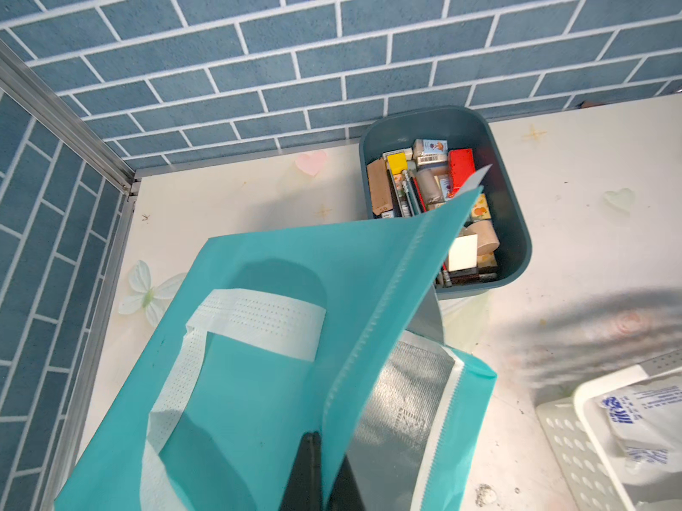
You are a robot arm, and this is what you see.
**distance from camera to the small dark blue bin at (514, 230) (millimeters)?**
approx. 340 millimeters

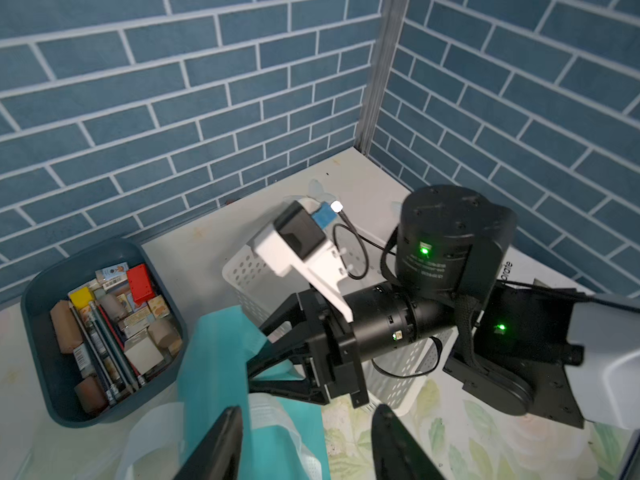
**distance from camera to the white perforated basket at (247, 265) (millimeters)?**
approx. 434 millimeters

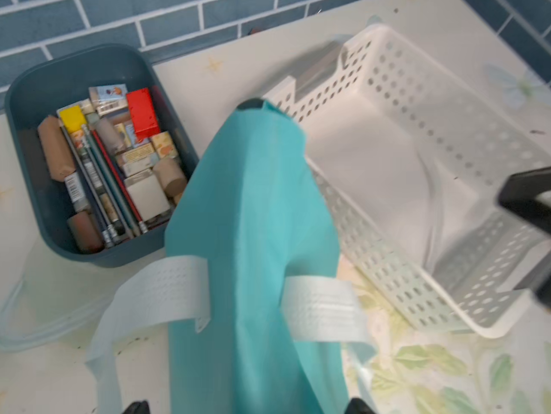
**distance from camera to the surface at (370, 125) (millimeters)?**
approx. 438 millimeters

